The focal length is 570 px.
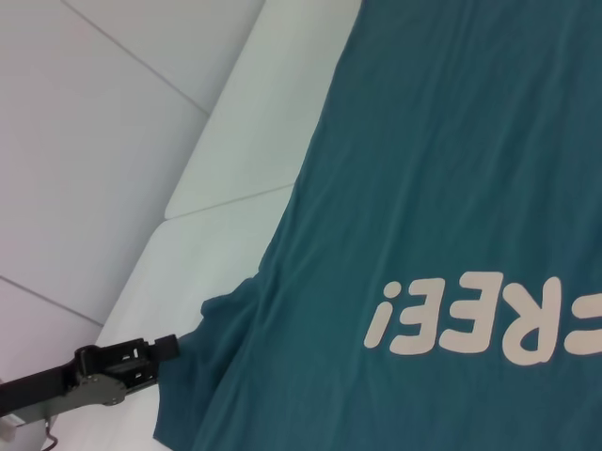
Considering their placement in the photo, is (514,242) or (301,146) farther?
(301,146)

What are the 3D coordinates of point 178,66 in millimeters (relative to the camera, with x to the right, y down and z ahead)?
(-206, -261, 924)

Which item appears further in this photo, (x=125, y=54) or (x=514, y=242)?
(x=125, y=54)

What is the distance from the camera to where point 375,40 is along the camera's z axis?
0.627 metres

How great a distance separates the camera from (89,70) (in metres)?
0.835

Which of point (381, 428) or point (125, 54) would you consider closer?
point (381, 428)

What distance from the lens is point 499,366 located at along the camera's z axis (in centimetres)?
31.7

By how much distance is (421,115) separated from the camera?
0.493 metres

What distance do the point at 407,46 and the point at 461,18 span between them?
0.063m

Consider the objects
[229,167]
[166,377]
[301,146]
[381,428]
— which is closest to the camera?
[381,428]

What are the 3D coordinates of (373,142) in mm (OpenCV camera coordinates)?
(63, -79, 527)

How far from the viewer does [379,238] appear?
17.75 inches

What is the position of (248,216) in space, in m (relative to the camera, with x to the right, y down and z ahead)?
(-0.066, -0.013, 0.650)

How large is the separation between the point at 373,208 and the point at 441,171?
67 mm

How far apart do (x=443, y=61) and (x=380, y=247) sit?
18.8cm

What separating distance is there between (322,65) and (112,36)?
35.3 centimetres

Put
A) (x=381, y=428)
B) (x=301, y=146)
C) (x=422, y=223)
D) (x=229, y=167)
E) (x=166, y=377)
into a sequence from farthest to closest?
(x=229, y=167) > (x=301, y=146) > (x=166, y=377) > (x=422, y=223) > (x=381, y=428)

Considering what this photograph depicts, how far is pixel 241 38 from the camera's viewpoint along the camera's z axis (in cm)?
100.0

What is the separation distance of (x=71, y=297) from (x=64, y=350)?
0.248 ft

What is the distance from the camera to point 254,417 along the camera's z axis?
0.449m

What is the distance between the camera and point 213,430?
1.556 feet

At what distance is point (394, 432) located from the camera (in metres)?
0.348

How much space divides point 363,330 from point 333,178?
0.602 feet
